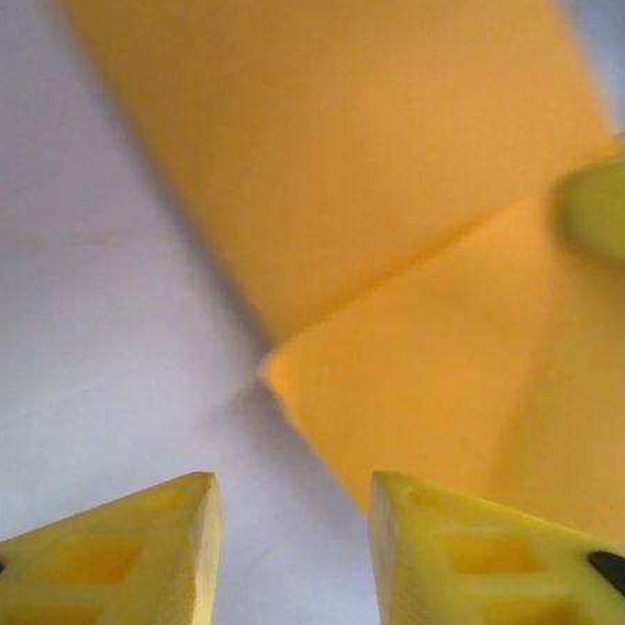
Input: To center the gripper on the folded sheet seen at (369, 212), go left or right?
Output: right
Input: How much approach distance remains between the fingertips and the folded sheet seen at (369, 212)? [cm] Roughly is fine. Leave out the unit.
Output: 6
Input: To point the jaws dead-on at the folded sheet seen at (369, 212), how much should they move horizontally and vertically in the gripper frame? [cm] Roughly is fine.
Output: 2 right, then 3 up
